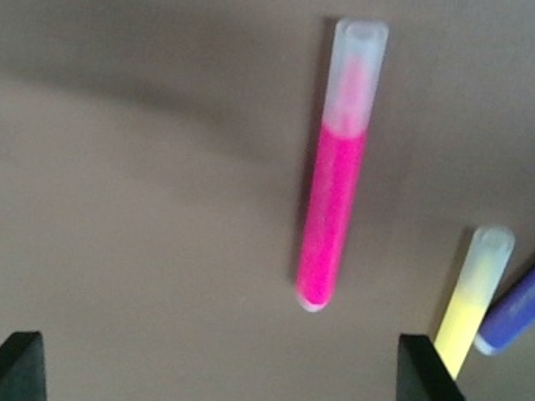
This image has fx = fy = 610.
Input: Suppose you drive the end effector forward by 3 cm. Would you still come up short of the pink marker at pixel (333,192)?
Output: Yep.
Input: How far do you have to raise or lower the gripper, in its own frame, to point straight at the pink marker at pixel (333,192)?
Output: Go 4.1 cm up.
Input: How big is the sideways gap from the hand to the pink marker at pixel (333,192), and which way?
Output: Something like 3.6 cm to the right.
